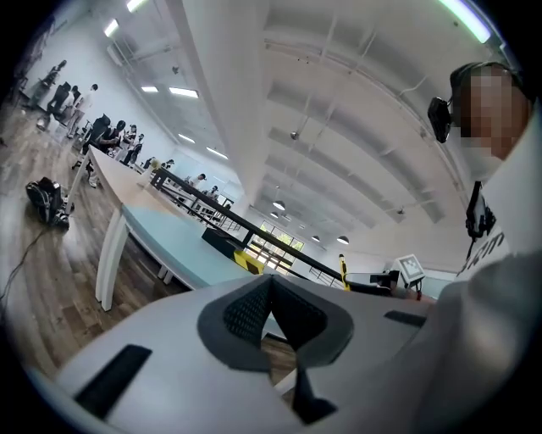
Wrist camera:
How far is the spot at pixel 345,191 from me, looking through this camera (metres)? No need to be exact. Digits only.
4.1

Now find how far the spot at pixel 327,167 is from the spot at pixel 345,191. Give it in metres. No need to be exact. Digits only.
1.2

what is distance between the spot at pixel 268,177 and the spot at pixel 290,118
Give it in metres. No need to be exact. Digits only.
3.3

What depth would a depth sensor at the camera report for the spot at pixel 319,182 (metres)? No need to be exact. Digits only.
4.5

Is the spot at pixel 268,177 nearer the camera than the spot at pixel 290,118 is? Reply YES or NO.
NO

